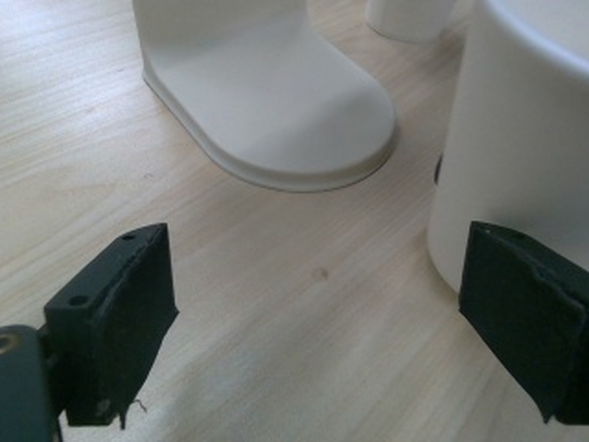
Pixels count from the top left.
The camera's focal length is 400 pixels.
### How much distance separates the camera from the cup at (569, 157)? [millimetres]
96 mm.

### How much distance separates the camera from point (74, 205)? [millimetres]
162 mm.

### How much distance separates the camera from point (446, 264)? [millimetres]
142 mm.

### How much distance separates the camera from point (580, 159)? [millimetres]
95 mm.

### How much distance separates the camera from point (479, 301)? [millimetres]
93 mm.

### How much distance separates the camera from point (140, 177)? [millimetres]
175 mm.

